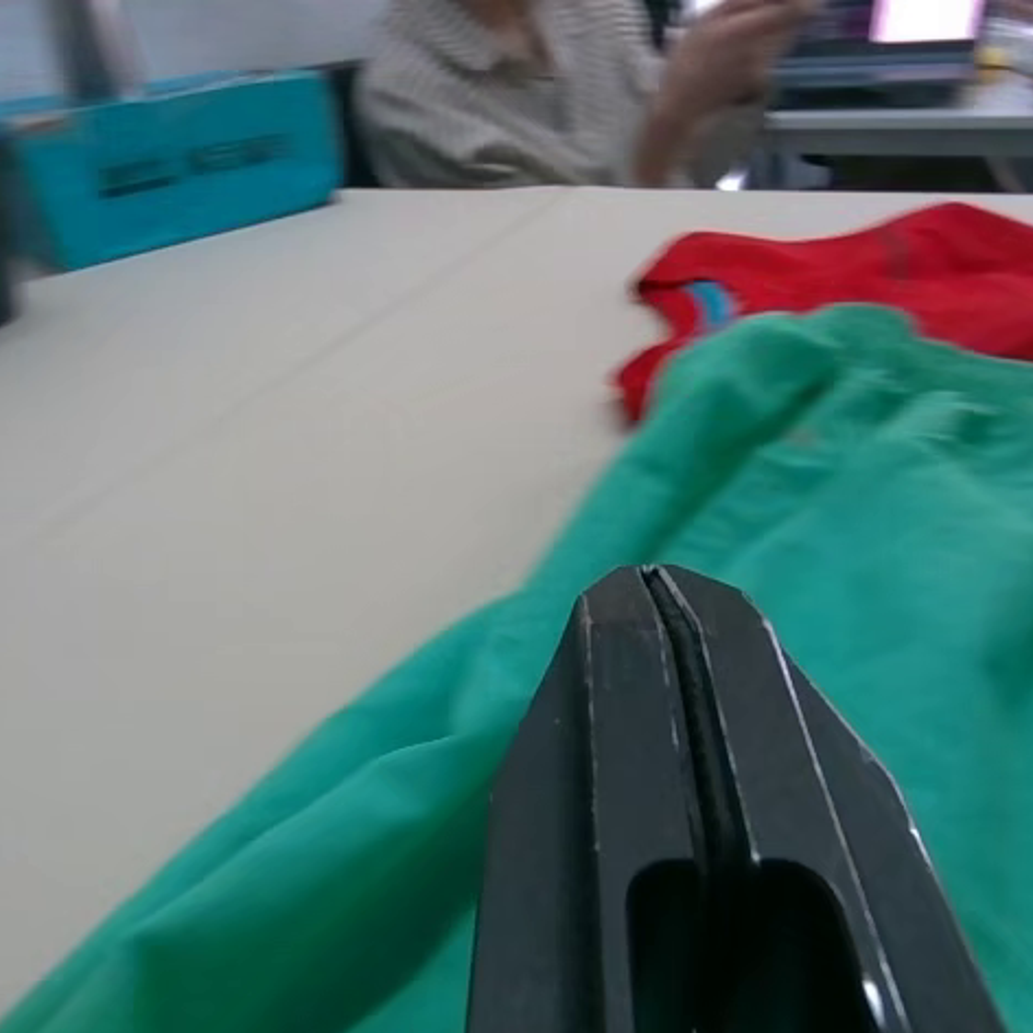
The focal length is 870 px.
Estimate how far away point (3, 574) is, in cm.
26.0
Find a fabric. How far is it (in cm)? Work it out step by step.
Location: (454, 114)
Opposite edges: (360, 94), (653, 94)
Span in the image = 653 - 360 = 293 px
True span ≈ 30.6 cm
Depth = focal length × true span / span in the image = 870 × 30.6 / 293 = 90.9 cm
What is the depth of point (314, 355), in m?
0.416
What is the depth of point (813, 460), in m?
0.215
